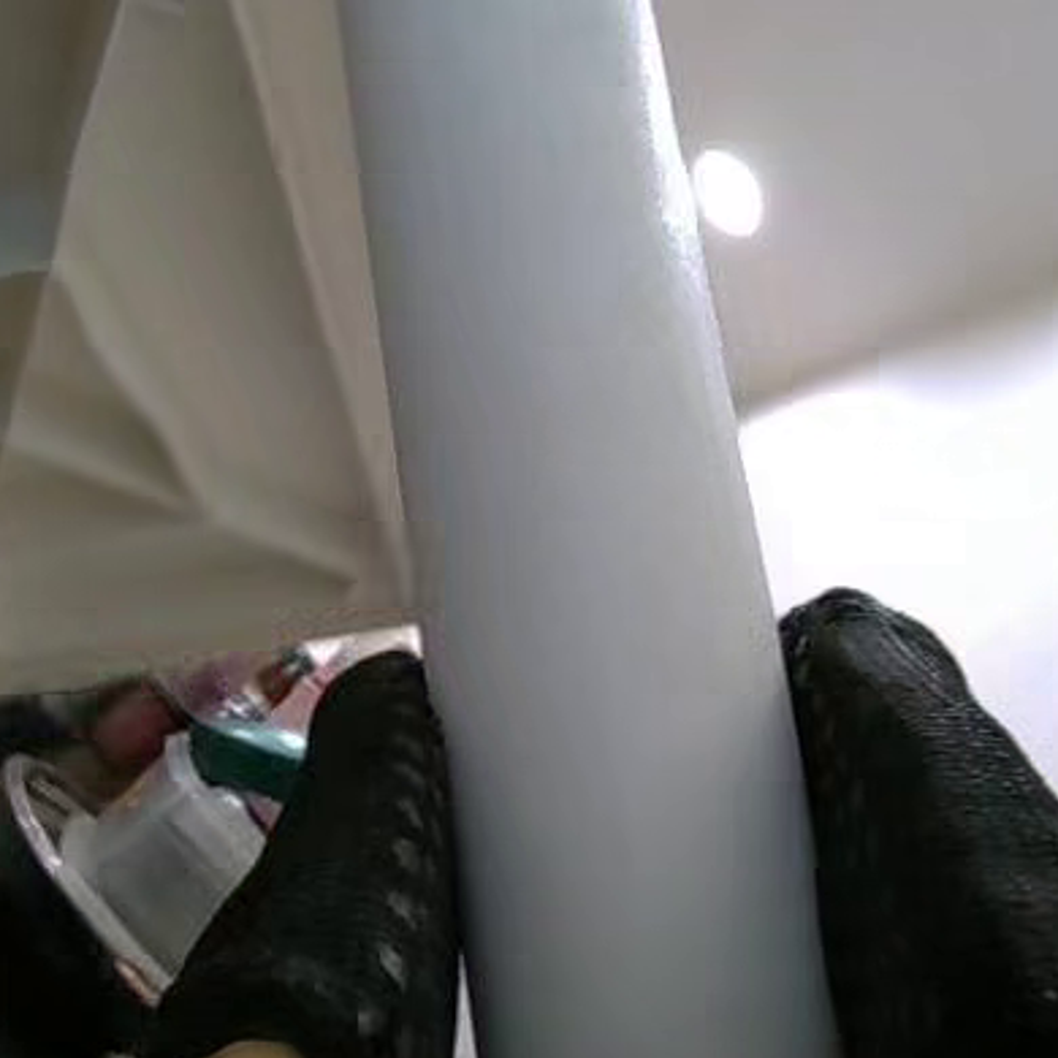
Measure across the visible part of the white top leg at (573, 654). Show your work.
Physical size ≈ 2.7 cm
Edge pixels: (431, 674), (775, 628)
Size in the image = sqrt((775 - 431)^2 + (674 - 628)^2) = 347 px
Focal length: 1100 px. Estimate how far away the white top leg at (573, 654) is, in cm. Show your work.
Distance = focal length * physical size / size in the image = 1100 * 2.7 / 347 = 8.6 cm
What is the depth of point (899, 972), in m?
0.064
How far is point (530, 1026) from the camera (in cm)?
7.9
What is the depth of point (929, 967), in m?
0.062
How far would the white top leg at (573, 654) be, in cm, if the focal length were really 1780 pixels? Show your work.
Distance = focal length * physical size / size in the image = 1780 * 2.7 / 347 = 13.9 cm
